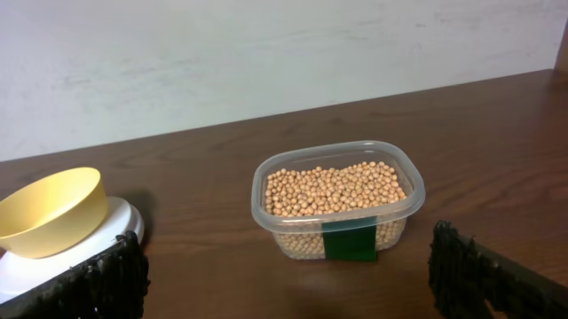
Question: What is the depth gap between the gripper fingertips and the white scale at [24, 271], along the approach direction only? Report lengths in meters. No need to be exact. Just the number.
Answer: 0.14

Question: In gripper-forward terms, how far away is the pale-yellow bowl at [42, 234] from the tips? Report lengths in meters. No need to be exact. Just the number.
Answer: 0.15

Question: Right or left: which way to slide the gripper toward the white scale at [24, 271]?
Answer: left

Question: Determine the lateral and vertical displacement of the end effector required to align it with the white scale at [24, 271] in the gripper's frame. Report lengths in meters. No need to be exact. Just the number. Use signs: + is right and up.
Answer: (-0.26, -0.16)

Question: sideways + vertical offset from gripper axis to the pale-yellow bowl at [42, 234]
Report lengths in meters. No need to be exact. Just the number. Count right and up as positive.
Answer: (-0.23, -0.11)

